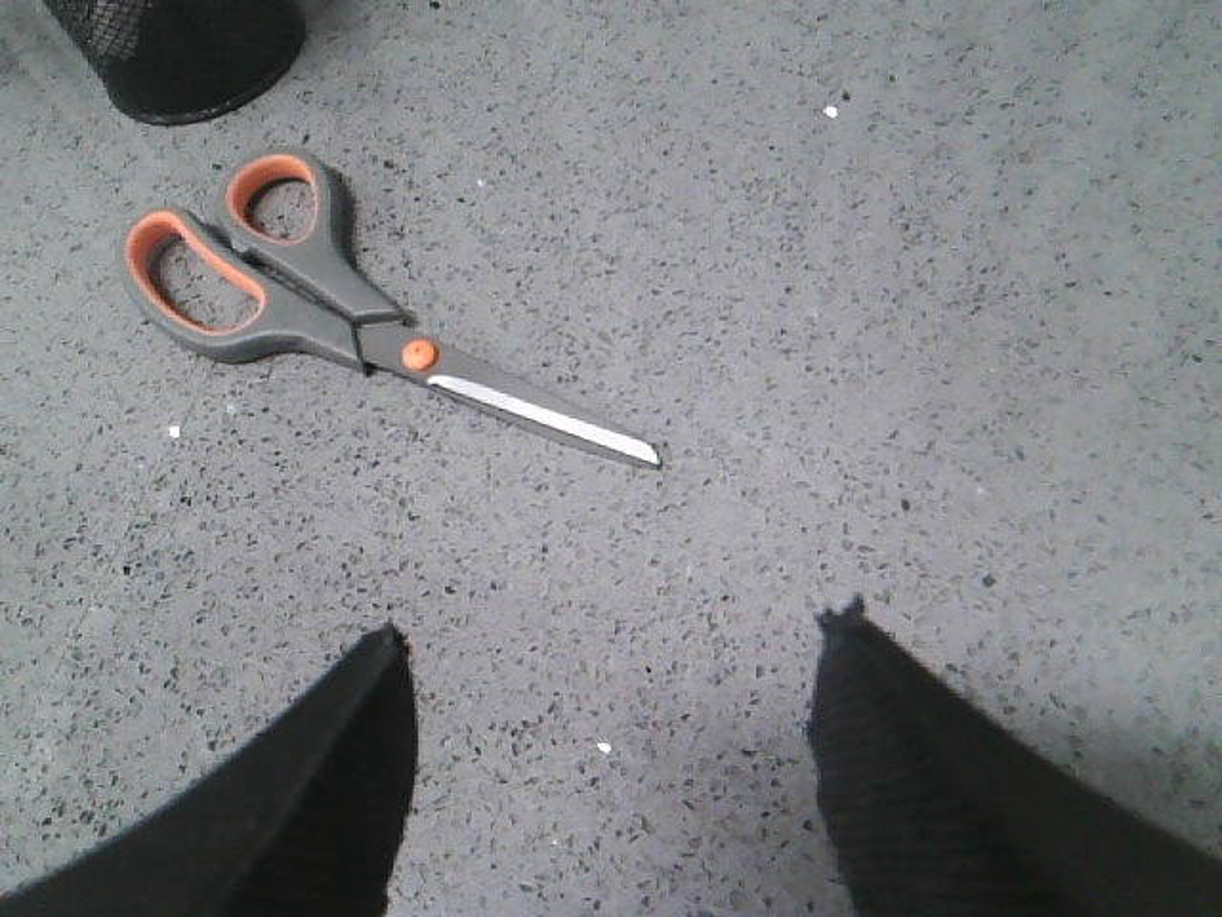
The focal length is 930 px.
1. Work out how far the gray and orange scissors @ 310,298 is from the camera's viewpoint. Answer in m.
0.303
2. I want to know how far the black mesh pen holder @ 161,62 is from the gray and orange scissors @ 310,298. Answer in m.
0.135
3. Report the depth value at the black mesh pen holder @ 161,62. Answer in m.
0.359
